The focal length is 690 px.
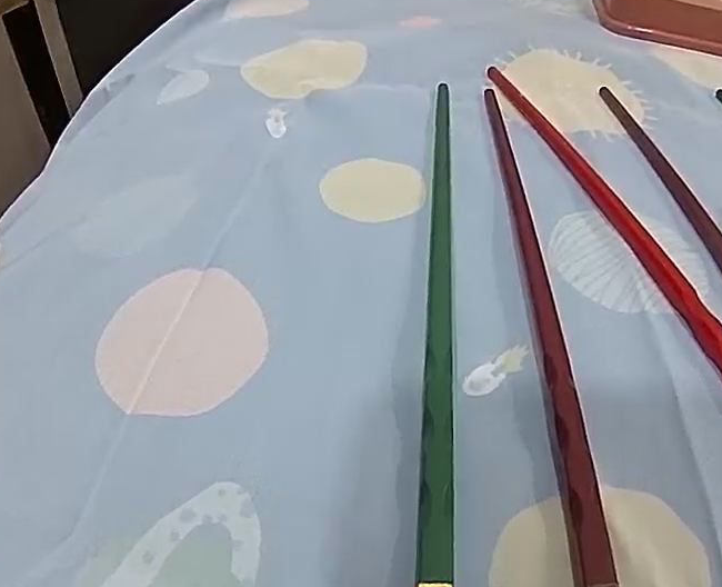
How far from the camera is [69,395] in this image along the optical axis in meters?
0.162

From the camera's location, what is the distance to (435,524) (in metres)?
0.127

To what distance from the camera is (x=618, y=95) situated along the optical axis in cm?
25.9

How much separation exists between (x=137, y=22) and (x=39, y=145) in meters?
0.149

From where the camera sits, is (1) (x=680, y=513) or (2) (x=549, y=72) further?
(2) (x=549, y=72)

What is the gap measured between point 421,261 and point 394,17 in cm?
18.0

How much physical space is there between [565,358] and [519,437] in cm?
2.5

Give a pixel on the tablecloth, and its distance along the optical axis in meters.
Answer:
[42,382], 0.165 meters

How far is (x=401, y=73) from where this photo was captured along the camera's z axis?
0.269 m

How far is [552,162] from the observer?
224 mm

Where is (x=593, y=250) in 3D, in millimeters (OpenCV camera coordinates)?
(67, -14, 192)

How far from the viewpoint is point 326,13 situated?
0.323 meters

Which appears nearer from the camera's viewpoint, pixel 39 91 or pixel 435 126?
pixel 435 126

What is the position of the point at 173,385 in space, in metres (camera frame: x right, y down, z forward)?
(-0.046, 0.021, 0.162)

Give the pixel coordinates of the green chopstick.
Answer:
(437,338)

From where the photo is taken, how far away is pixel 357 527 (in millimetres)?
133

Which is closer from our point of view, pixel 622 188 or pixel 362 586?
pixel 362 586

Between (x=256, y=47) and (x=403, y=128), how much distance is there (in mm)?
101

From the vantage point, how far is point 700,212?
19.8 centimetres
